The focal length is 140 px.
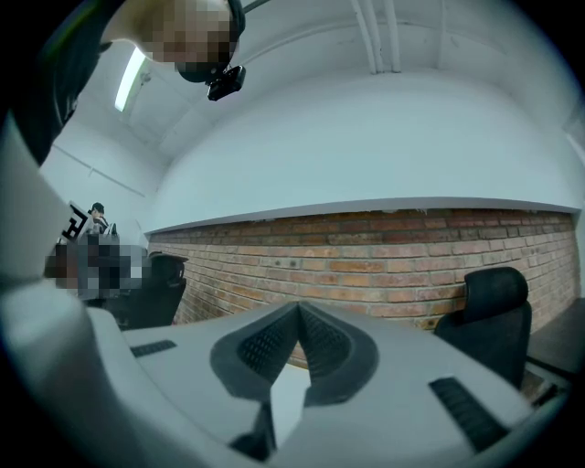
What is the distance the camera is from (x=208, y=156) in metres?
1.196

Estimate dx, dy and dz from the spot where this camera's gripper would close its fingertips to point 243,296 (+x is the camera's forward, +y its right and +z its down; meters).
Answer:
(0.600, -0.285, 0.309)

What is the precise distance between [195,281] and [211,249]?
31.9 cm

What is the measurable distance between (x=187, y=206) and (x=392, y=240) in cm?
150.3

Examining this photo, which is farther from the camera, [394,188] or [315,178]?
[315,178]

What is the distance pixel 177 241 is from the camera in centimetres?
124.8

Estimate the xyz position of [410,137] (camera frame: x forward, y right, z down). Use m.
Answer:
(0.451, 0.533, -0.439)

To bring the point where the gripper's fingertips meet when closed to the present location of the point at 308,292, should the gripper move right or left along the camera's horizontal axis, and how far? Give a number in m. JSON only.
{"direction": "right", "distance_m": 0.064}

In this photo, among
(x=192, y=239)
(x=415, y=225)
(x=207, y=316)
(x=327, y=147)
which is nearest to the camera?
(x=415, y=225)

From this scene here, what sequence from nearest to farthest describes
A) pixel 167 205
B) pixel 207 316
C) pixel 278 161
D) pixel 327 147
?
pixel 327 147, pixel 278 161, pixel 207 316, pixel 167 205

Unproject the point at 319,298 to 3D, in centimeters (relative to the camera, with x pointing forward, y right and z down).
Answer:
(55.7, 10.2, 28.6)

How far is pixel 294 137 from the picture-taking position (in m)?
0.725

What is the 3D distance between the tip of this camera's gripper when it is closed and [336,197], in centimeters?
47.7

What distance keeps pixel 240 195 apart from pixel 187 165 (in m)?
1.514

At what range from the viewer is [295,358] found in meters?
0.501

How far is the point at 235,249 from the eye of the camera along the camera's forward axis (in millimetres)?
834

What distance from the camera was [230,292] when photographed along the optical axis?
2.458ft

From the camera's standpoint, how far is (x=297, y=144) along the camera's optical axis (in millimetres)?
695

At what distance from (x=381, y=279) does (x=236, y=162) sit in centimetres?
112.2

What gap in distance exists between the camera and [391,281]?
0.466 meters

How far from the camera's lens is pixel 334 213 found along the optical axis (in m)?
0.645

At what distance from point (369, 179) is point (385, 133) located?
0.301 meters

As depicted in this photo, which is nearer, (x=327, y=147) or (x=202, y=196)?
(x=327, y=147)

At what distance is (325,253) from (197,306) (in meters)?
1.011

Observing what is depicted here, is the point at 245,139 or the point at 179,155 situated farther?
the point at 179,155

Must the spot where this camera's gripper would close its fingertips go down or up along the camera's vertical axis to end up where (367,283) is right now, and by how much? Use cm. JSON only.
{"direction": "down", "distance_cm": 15.5}

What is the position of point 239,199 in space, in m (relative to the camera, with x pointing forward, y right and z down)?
(0.739, -0.315, -0.184)
